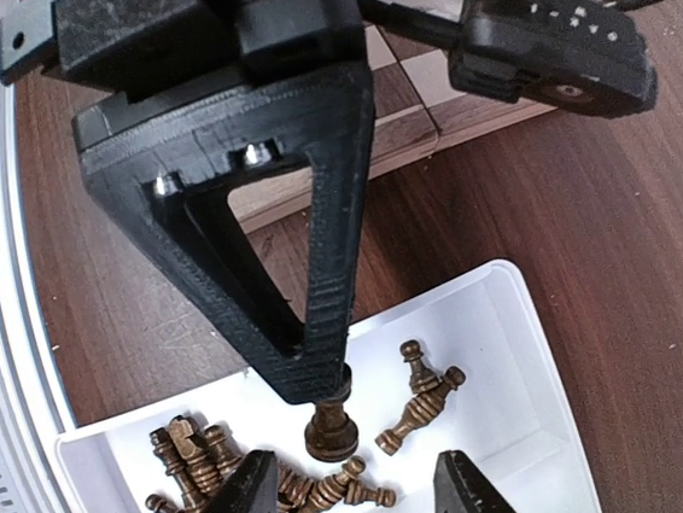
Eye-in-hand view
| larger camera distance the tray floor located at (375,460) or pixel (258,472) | the tray floor located at (375,460) |
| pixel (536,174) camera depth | 23 cm |
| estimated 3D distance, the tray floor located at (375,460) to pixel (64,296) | 22 cm |
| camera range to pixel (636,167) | 23 cm |
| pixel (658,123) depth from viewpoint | 23 cm |
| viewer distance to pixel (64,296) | 23 cm |
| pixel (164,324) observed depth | 22 cm |
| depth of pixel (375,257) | 23 cm |
